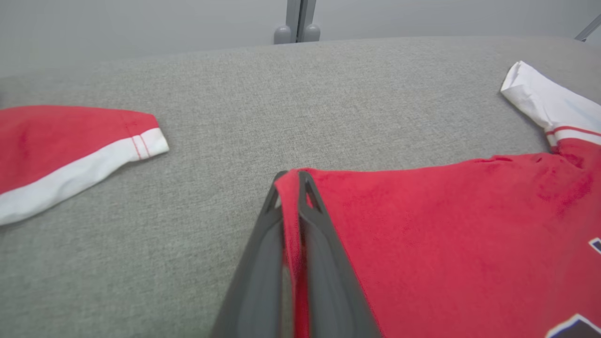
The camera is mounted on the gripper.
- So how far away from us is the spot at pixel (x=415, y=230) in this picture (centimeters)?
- 13.1 centimeters
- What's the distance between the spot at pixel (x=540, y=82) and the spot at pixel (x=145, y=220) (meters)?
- 0.381 meters
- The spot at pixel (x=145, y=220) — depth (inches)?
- 4.9 inches
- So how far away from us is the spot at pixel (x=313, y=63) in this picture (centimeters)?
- 22.2 centimeters
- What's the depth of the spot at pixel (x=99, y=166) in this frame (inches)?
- 5.1 inches
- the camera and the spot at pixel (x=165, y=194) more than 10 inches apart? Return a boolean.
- False
